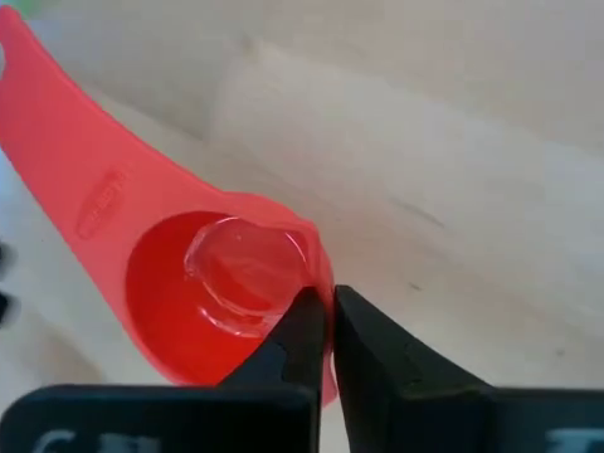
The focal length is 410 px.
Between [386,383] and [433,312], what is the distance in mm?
87

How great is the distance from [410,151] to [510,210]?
0.121 feet

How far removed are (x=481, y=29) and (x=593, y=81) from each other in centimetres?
3.5

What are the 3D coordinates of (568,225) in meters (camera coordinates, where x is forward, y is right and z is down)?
(0.123, 0.079, 0.000)

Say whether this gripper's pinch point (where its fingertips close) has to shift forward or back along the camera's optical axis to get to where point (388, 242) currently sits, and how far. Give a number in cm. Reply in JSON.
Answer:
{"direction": "forward", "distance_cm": 3.7}

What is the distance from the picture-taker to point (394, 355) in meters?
0.068

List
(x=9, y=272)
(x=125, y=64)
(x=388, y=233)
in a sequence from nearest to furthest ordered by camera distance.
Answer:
(x=388, y=233)
(x=125, y=64)
(x=9, y=272)

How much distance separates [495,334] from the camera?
0.438 ft

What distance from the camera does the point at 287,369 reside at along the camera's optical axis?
0.062 metres

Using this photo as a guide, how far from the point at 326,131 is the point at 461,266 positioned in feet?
0.223

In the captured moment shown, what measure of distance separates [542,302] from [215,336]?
0.337ft

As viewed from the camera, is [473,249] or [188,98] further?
[188,98]

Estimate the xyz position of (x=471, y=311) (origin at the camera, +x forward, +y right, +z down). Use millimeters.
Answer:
(136, 56, 28)

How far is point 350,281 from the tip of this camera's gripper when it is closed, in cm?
4.7

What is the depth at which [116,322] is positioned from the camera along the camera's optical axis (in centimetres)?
21.8

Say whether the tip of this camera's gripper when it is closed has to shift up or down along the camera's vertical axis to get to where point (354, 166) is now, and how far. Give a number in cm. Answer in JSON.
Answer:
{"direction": "up", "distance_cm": 4.2}

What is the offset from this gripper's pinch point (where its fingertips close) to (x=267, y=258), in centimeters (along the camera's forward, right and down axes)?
(1.8, -1.7, -1.0)

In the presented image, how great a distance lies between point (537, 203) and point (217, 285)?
10.3 centimetres

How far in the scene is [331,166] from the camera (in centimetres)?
15.5

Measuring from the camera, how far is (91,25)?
21.0 cm

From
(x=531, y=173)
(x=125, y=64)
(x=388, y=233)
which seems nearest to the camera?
(x=531, y=173)

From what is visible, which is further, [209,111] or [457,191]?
[209,111]

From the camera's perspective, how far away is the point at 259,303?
129 mm

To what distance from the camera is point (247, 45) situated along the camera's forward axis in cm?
16.7

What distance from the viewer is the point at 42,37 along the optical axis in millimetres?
229

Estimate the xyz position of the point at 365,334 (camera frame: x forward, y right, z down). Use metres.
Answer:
(0.077, 0.012, 0.020)

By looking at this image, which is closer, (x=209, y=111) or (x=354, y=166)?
(x=354, y=166)
